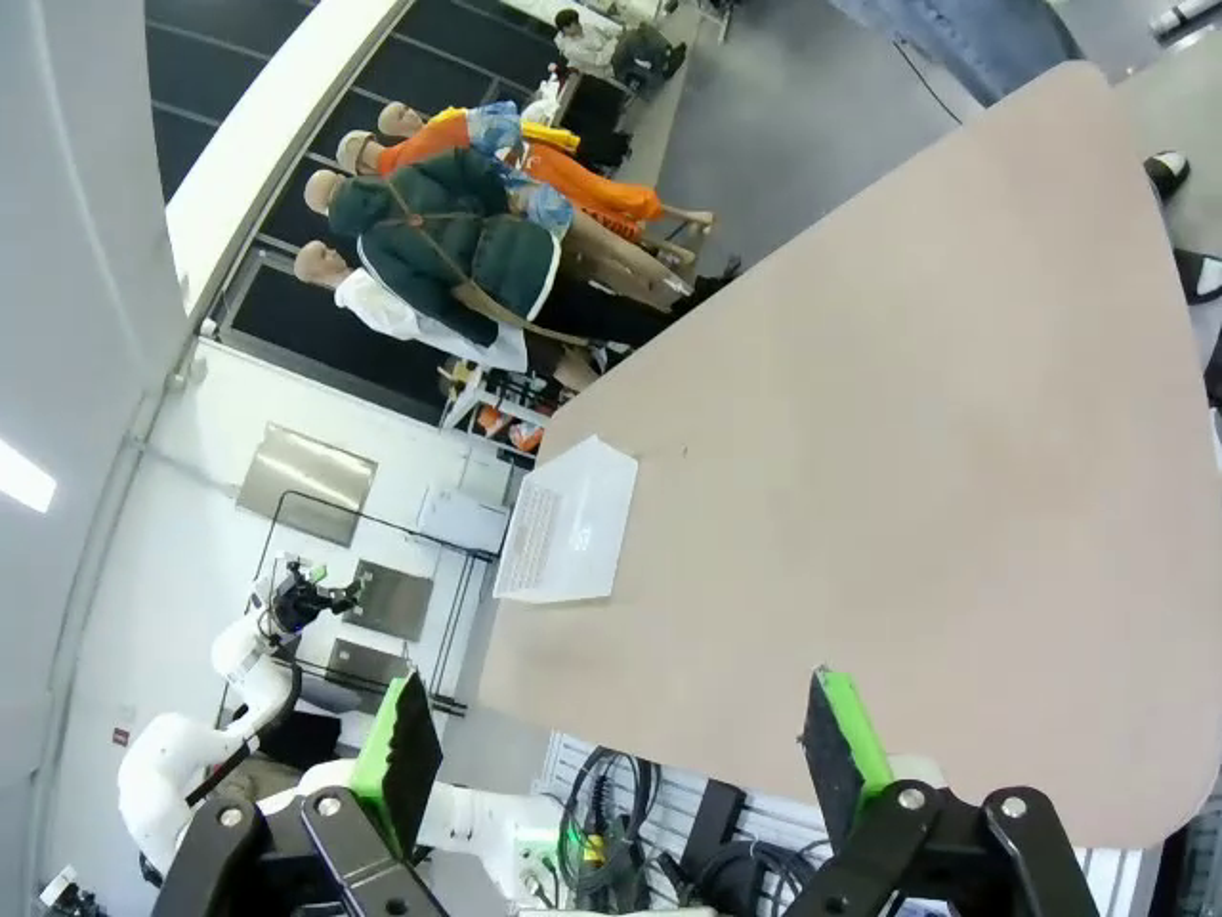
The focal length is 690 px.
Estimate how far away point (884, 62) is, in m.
2.316
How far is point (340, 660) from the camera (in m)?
4.047
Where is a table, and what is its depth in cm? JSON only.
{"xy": [917, 461], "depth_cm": 49.8}
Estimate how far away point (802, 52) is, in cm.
302.5
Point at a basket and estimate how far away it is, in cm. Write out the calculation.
Pixel: (568, 522)
Endpoints: (549, 604), (586, 438)
Size in the image = sqrt((586 - 549)^2 + (604 - 438)^2) = 170 px
Real size ≈ 24.6 cm
Distance = focal length * real size / size in the image = 690 * 24.6 / 170 = 99.8 cm
